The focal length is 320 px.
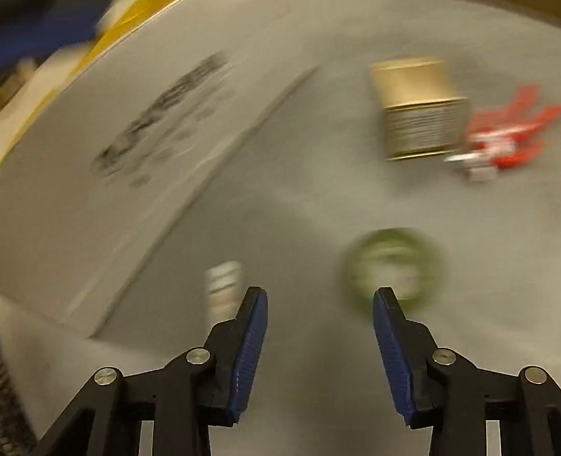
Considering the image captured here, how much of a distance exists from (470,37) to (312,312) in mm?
307

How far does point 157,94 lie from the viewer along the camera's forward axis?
17.4cm

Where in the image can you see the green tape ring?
(395,271)

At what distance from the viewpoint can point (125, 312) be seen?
18.6 cm

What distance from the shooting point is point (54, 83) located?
0.271 meters

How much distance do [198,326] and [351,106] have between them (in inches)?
7.27

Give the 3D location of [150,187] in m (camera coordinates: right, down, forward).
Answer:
(-0.088, -0.027, 0.203)

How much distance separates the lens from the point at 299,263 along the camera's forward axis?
0.171 m

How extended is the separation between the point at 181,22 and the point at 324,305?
0.185 meters

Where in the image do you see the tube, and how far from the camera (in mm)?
(224, 284), 177 mm

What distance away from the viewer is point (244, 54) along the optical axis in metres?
0.213

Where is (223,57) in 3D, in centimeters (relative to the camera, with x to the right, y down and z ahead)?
(-4.3, -11.9, 19.9)

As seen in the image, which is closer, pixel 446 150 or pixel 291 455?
pixel 291 455

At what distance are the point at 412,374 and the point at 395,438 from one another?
0.074m

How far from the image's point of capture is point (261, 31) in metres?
0.214

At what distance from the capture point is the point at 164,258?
198mm

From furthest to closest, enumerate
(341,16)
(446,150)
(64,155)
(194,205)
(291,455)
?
(341,16)
(194,205)
(446,150)
(64,155)
(291,455)

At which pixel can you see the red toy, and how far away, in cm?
[511, 129], 16.7 cm

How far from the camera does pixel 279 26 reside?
0.225 meters

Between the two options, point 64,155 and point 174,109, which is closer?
point 64,155

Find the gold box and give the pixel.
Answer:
(415, 106)
